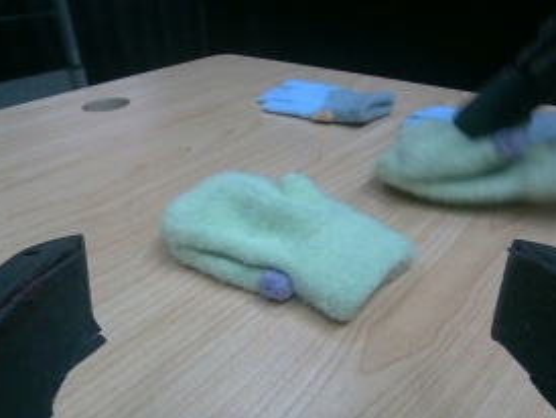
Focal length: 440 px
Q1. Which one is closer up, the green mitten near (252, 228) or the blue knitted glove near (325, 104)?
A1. The green mitten

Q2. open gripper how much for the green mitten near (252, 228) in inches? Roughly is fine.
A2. 4 inches

